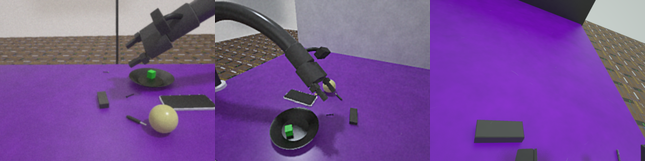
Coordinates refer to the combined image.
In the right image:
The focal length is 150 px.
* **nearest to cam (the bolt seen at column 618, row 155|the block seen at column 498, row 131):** block
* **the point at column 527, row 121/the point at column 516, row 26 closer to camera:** point at column 527, row 121
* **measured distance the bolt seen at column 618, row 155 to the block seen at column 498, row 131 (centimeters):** 23.2
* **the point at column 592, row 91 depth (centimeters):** 43.7
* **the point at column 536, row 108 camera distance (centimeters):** 31.8
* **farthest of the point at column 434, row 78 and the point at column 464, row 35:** point at column 464, row 35
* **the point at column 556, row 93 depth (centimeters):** 37.7
